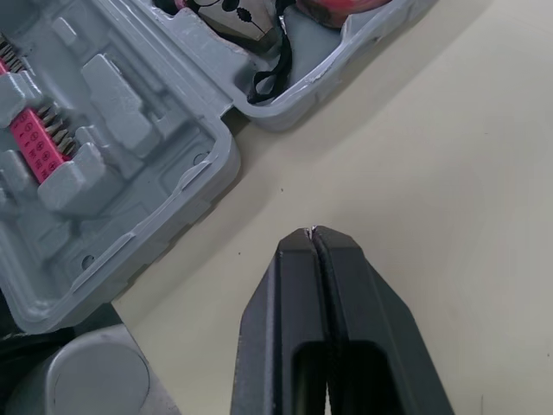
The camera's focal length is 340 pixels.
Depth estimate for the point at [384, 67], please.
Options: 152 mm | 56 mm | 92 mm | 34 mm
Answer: 152 mm
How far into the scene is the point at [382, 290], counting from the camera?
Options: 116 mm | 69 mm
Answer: 69 mm
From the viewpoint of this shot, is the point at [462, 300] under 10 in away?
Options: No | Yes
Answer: Yes
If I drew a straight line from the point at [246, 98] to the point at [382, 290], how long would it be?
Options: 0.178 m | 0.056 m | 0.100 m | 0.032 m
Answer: 0.100 m
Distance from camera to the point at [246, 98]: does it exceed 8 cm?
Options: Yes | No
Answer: Yes
